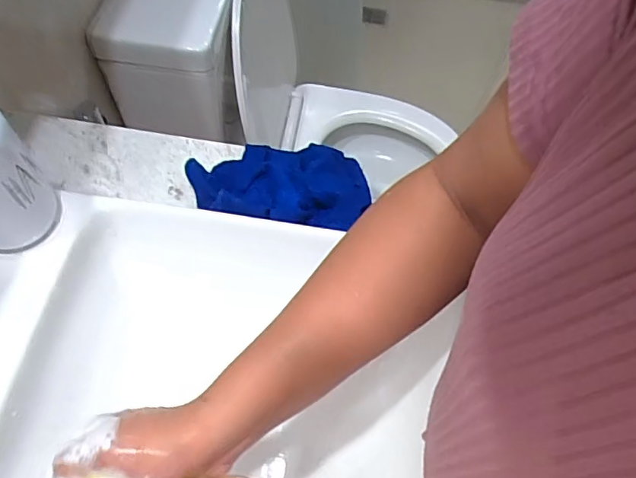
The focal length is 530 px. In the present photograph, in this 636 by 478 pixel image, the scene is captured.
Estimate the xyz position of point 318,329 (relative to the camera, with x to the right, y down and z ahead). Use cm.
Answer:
(0.0, 5.9, 34.3)

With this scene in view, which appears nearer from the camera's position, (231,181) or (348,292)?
(348,292)

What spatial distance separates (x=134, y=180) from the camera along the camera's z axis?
0.541 metres

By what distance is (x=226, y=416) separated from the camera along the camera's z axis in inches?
13.19

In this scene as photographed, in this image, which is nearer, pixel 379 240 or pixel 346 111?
pixel 379 240

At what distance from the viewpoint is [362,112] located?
4.058ft

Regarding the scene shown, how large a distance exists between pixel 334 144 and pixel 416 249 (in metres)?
0.958

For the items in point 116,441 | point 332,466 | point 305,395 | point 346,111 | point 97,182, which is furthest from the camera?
point 346,111

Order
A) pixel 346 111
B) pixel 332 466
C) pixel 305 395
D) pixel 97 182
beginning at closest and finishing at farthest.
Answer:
pixel 305 395, pixel 332 466, pixel 97 182, pixel 346 111

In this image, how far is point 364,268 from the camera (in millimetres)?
344

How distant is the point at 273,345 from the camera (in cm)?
34.6

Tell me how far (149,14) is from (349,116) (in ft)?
1.749

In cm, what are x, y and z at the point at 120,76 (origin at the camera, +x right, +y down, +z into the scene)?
(-28.7, -23.6, 77.1)

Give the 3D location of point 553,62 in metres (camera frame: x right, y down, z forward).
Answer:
(0.104, -0.078, 0.234)

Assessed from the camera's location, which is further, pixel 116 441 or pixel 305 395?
pixel 305 395

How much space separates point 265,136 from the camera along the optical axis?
122.3cm

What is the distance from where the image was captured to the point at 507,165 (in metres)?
0.279

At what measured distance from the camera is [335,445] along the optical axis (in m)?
0.487

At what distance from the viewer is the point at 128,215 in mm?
484

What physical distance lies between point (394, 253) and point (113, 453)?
0.207 meters

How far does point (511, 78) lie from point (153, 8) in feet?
2.357

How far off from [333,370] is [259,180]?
0.721ft

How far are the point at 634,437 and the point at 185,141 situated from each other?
50.2 centimetres
